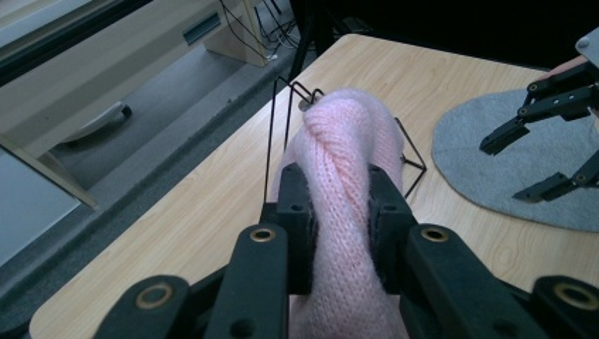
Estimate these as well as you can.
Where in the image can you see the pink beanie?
column 344, row 151
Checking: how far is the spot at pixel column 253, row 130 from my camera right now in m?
0.579 m
